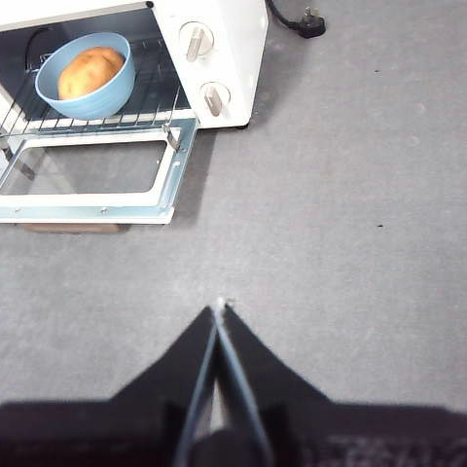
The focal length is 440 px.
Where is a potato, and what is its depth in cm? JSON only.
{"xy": [90, 71], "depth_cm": 50.3}
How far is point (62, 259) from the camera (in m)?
0.545
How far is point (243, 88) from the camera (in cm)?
51.8
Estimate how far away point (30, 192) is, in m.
0.625
